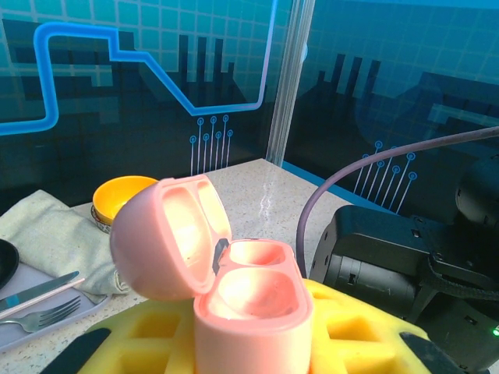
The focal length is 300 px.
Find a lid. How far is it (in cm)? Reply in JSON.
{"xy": [167, 231], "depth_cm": 6.0}
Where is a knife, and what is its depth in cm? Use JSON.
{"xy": [12, 300], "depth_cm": 34.4}
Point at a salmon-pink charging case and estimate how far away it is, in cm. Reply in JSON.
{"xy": [253, 307], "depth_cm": 6.7}
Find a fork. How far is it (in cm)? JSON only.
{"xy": [35, 321], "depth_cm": 32.7}
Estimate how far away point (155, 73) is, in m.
0.556
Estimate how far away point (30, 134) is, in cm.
45.5
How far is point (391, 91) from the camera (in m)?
0.639
